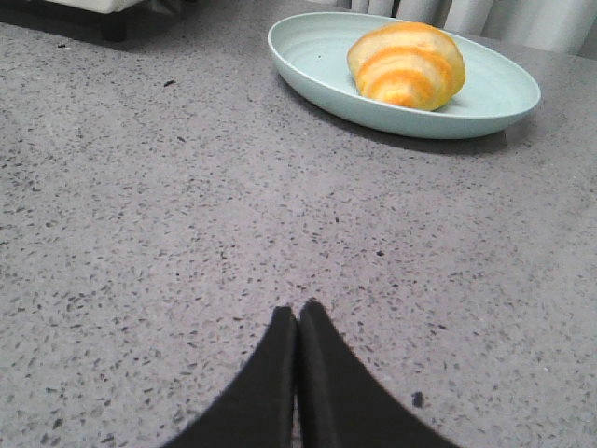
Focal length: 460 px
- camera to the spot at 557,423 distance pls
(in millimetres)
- The spot at 557,423 sits about 151 millimetres away.
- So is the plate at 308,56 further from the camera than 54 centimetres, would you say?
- No.
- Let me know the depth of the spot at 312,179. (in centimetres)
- It's roughly 24.3 centimetres from the lens.
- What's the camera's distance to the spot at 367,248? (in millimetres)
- Looks like 205 millimetres.
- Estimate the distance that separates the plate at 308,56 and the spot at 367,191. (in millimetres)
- ~181 millimetres
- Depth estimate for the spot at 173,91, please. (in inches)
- 11.8 inches from the camera.
